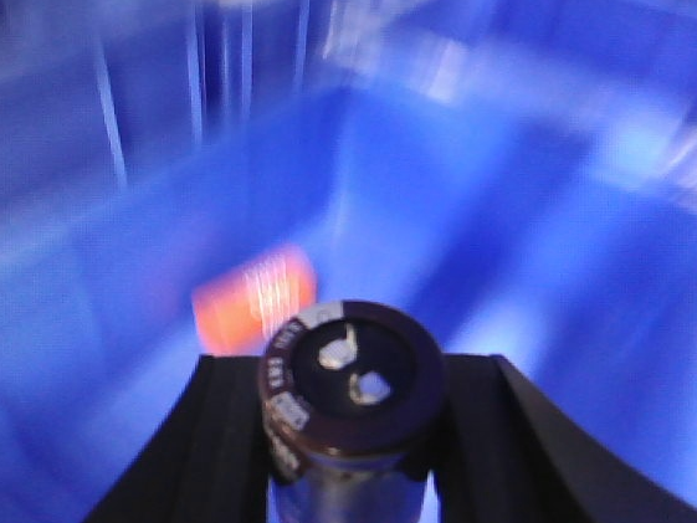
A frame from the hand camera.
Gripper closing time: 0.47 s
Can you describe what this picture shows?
A close-up of a small dark round-topped object between two black gripper fingers, with a blurry blue background and an orange-red patch behind it.
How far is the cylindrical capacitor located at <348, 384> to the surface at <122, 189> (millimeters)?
278 mm.
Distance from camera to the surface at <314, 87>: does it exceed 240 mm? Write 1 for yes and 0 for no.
1
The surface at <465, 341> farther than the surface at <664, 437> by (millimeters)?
167 mm.
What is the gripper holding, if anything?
A small dark cylindrical object, likely a capacitor
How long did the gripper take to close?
0.47 s
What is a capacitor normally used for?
Storing electrical charge in a circuit
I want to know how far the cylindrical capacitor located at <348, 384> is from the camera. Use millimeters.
94 mm.
